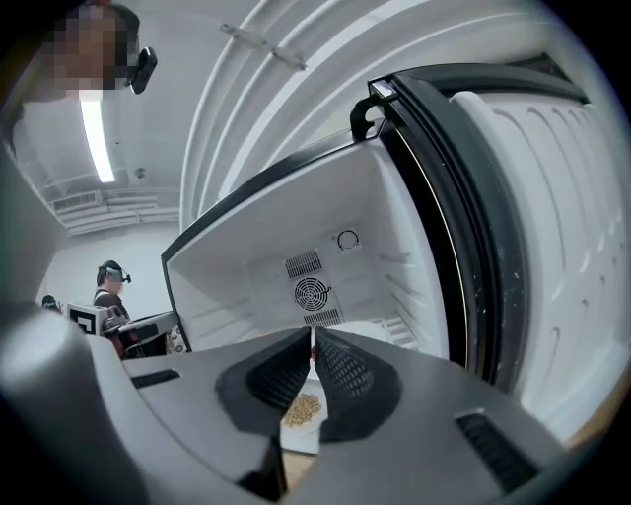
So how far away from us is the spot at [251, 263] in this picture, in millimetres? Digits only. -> 398
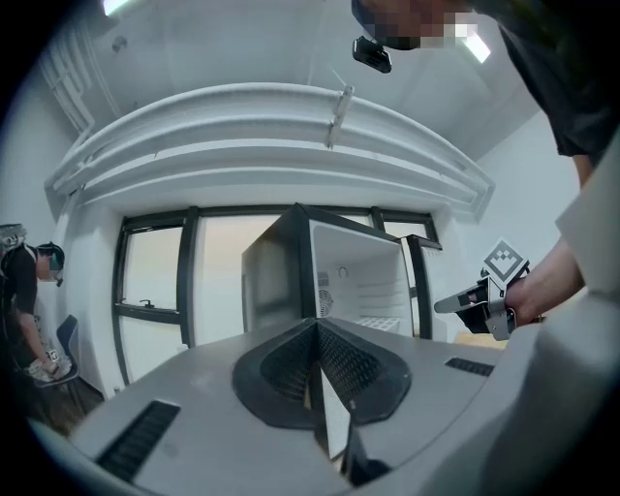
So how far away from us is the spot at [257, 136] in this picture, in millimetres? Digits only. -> 735
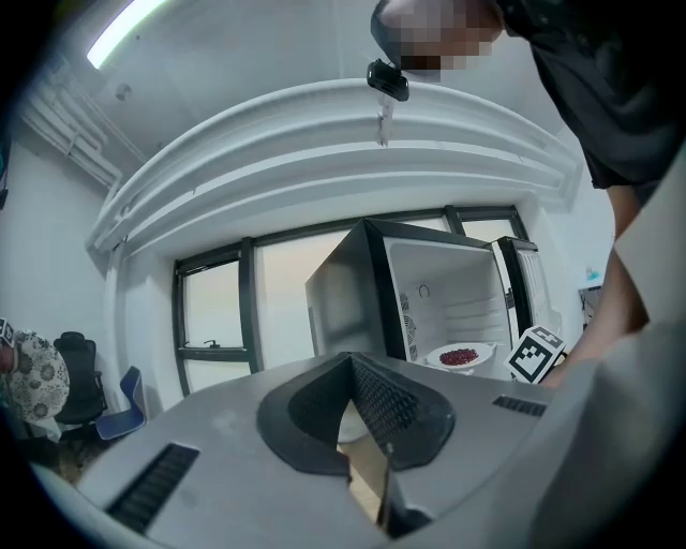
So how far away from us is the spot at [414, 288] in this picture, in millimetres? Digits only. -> 460
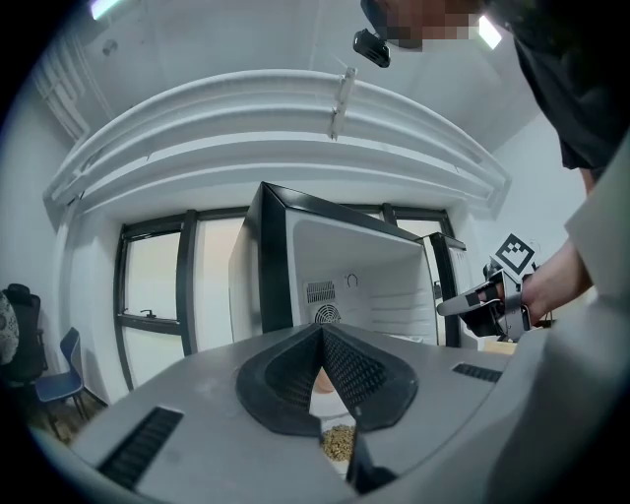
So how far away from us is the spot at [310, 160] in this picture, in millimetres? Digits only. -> 928
